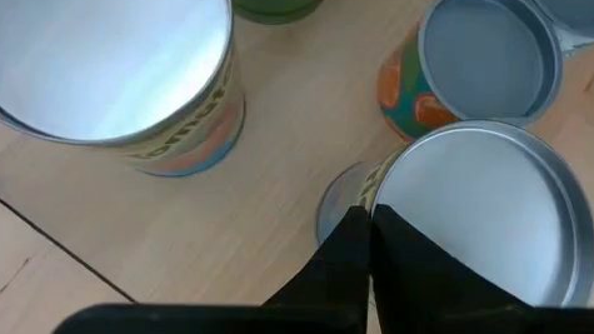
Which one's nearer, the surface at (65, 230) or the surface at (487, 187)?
The surface at (487, 187)

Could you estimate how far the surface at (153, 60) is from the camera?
0.098 m

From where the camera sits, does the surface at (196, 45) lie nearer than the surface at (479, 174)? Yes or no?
Yes

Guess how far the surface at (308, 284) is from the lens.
0.065 m

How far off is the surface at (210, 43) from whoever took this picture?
0.098 m

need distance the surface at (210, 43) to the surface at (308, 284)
0.063 m

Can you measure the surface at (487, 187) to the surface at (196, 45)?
0.097 m

